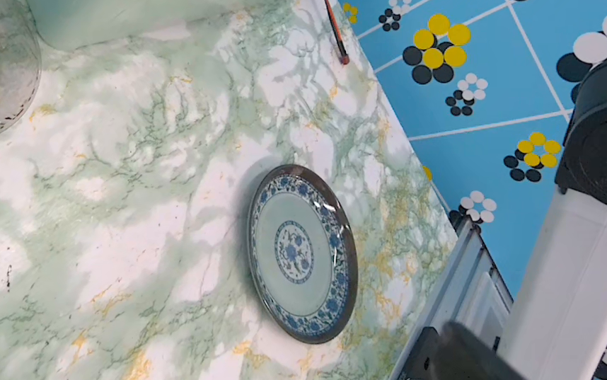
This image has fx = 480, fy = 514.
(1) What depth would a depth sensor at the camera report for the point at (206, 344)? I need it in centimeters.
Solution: 40.4
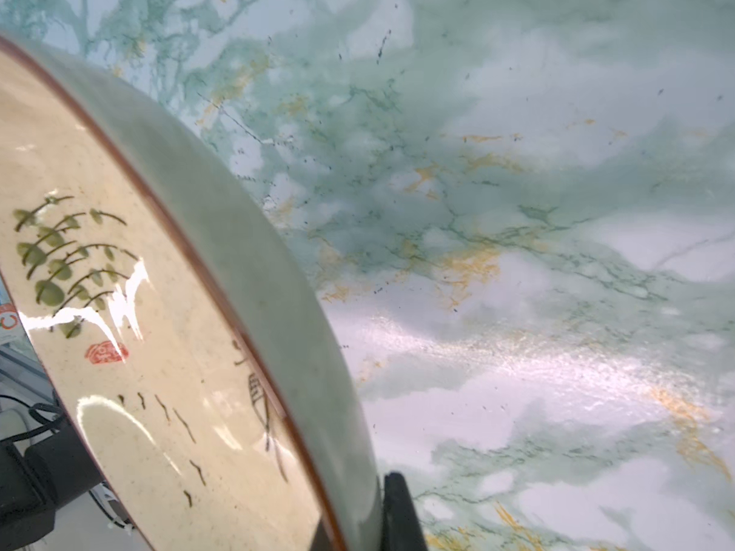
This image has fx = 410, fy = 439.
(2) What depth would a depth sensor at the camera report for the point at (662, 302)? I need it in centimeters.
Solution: 16.8
